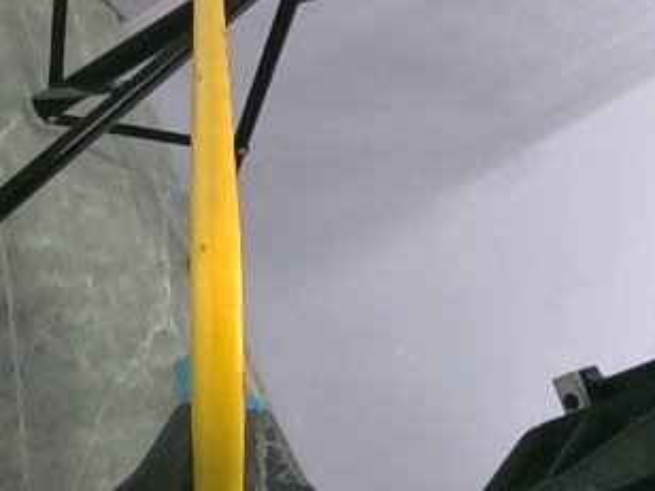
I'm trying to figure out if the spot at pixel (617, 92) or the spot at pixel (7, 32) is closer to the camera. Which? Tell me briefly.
It's the spot at pixel (7, 32).
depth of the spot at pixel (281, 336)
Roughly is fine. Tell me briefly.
That's 34 inches.
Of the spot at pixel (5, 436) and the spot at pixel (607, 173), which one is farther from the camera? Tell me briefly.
I'd go with the spot at pixel (607, 173).
